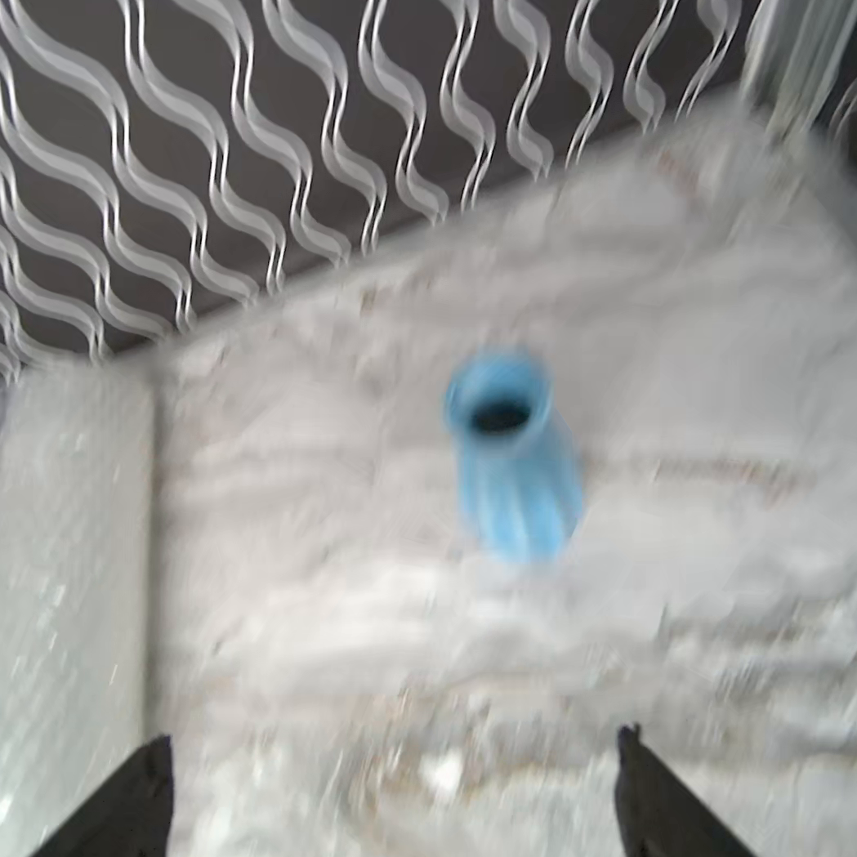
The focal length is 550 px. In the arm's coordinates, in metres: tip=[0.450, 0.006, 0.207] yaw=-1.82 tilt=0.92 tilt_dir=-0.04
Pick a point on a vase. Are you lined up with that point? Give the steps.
Vase: pixel (520, 476)
Going straight down, the gripper lands at: (509, 755)
Offset right in the picture ≈ 0.019 m
Offset up in the picture ≈ 0.095 m
Picture right, in the arm's axes = (cos(yaw), sin(yaw)) = (cos(-1.82), sin(-1.82)) = (-0.247, -0.969)
Picture up, in the arm's axes = (-sin(yaw), cos(yaw)) = (0.969, -0.247)
Move = offset right × picture right + offset up × picture up = 0.019 × (-0.247, -0.969) + 0.095 × (0.969, -0.247) = (0.087, -0.042) m
Goal = tip + move = (0.450, 0.006) + (0.087, -0.042) = (0.537, -0.036) m
Length of the move = √(0.087² + (-0.042)²) = 0.097 m
Lined up (within 0.02 m)? 0.097 ≥ 0.02, so no
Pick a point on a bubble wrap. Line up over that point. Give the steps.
Bubble wrap: pixel (40, 705)
Going straight down, the gripper lands at: (509, 755)
Offset right in the picture ≈ -0.214 m
Offset up in the picture ≈ 0.019 m
Picture right, in the arm's axes = (cos(yaw), sin(yaw)) = (cos(-1.82), sin(-1.82)) = (-0.247, -0.969)
Picture up, in the arm's axes = (-sin(yaw), cos(yaw)) = (0.969, -0.247)
Move = offset right × picture right + offset up × picture up = -0.214 × (-0.247, -0.969) + 0.019 × (0.969, -0.247) = (0.071, 0.203) m
Goal = tip + move = (0.450, 0.006) + (0.071, 0.203) = (0.521, 0.209) m
Length of the move = √(0.071² + 0.203²) = 0.215 m
Lined up before moving (within 0.02 m)? 0.215 ≥ 0.02, so no
